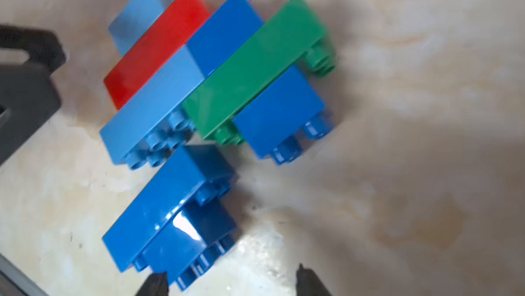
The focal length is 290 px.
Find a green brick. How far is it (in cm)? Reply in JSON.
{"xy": [290, 39], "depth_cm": 11.6}
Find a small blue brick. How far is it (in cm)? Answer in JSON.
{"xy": [150, 3], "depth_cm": 14.6}
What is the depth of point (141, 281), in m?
0.17
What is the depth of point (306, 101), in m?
0.11
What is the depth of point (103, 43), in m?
0.20
